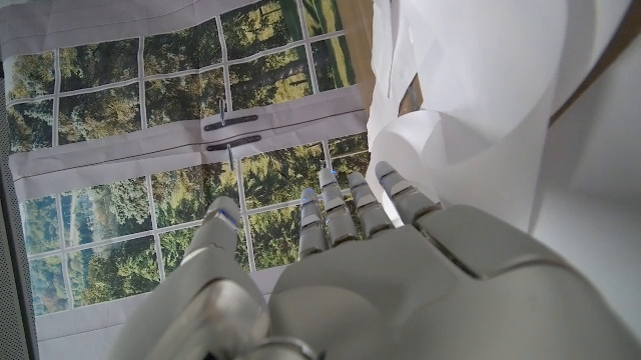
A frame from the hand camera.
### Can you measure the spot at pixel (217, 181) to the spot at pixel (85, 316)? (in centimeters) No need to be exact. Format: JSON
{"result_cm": 38}

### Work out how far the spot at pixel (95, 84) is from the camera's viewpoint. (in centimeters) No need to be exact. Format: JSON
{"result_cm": 53}

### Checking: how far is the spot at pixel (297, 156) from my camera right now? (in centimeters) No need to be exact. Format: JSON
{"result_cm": 49}

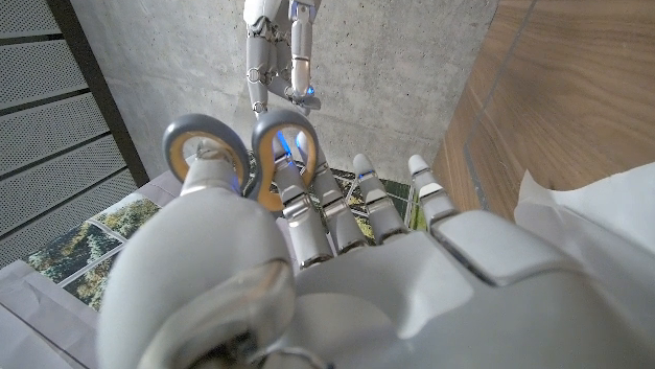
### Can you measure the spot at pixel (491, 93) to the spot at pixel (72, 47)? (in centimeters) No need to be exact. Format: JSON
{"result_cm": 157}

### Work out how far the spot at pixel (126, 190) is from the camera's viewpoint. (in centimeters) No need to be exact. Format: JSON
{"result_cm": 134}

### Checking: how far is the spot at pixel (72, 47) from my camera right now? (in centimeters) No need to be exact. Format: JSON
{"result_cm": 100}

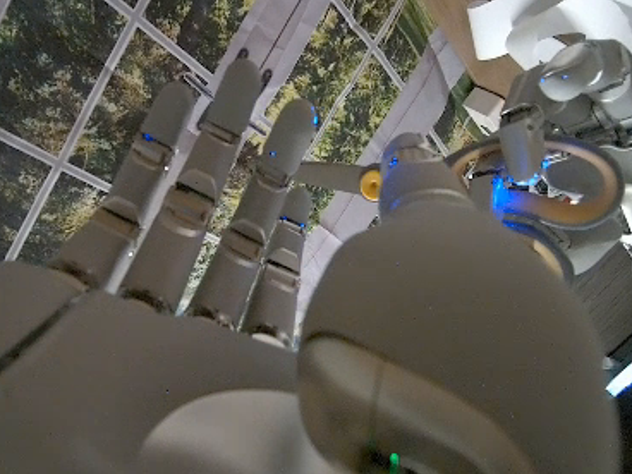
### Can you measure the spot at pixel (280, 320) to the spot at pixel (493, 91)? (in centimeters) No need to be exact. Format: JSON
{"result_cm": 88}

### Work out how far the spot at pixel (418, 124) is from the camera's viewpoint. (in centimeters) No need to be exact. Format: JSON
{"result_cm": 82}

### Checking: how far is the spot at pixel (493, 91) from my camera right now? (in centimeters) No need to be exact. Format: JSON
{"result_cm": 86}

